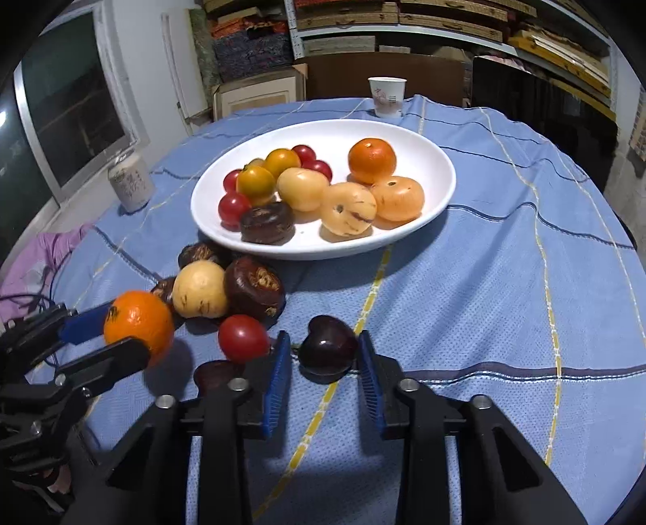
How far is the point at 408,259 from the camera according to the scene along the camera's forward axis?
0.568ft

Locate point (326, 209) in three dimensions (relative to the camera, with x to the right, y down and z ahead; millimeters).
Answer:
(1, -47, 172)

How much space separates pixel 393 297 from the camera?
0.507ft

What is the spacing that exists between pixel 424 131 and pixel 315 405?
1.413ft

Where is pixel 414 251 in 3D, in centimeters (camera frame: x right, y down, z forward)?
(6.6, -1.8, 17.6)

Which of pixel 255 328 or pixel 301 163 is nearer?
pixel 255 328

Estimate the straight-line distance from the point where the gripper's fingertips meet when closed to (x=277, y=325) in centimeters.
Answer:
3.9

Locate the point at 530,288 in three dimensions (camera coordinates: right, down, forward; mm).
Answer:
(157, 10, 141)

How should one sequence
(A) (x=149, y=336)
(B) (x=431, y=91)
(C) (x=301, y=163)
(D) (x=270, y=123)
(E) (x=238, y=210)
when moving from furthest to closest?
(B) (x=431, y=91) → (D) (x=270, y=123) → (C) (x=301, y=163) → (E) (x=238, y=210) → (A) (x=149, y=336)

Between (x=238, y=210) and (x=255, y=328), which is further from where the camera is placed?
(x=238, y=210)

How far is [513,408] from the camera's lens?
94 millimetres

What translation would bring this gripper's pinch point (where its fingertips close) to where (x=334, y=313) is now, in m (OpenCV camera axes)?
(0.005, -0.013, 0.026)

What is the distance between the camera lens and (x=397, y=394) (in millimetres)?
76

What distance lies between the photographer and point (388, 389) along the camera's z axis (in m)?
0.079

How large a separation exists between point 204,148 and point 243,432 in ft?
1.657

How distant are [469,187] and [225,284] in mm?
258

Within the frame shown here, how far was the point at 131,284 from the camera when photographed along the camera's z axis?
7.66 inches

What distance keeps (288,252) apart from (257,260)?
0.024 meters

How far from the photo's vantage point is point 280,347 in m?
0.107

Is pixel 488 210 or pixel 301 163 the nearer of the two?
pixel 488 210

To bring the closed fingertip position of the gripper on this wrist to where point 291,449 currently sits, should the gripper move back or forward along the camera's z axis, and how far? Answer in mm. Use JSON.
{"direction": "back", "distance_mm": 27}

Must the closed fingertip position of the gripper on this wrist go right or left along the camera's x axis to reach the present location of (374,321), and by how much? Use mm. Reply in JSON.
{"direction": "right", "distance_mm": 29}

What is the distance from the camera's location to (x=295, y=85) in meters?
1.047

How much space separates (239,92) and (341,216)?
1.531 m

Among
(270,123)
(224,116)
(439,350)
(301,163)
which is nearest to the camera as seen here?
(439,350)

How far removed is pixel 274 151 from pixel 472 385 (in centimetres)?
25.4

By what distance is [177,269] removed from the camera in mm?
196
